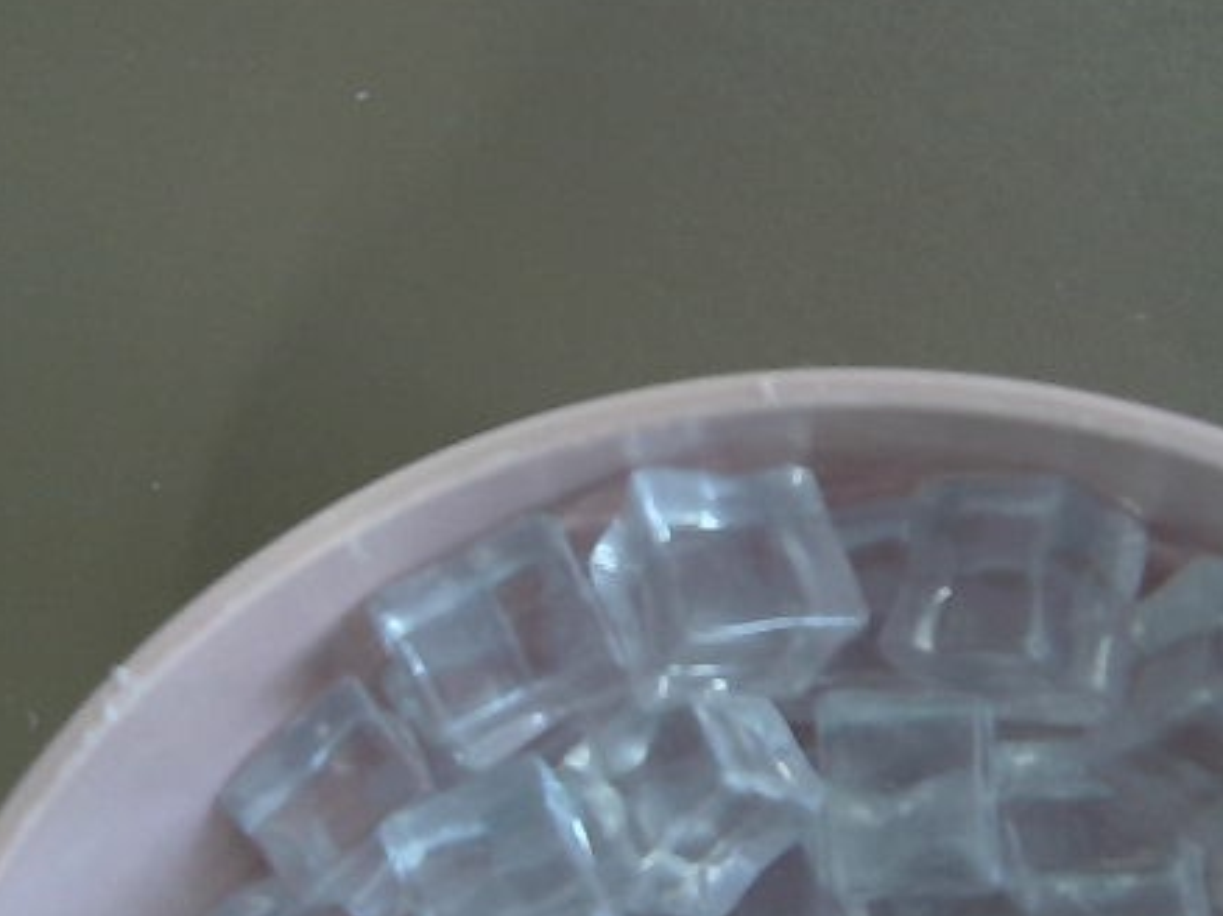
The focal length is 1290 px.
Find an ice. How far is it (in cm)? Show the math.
Location: (495, 635)
Opposite edges: (393, 697), (593, 599)
Apparent size = √((593 − 393)² + (697 − 599)²) = 223 px
Physical size ≈ 2.7 cm
Depth = focal length × physical size ÷ apparent size = 1290 × 2.7 ÷ 223 = 15.6 cm
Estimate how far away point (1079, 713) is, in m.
0.150
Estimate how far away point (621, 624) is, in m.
0.149
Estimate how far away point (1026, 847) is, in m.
0.157
